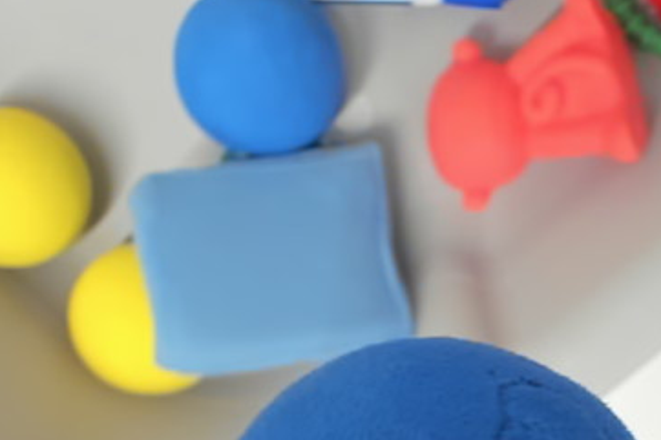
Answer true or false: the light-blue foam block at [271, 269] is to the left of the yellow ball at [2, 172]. false
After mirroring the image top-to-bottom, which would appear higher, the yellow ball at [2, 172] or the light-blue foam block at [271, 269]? the light-blue foam block
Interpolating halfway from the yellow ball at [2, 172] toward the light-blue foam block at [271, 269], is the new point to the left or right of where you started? right
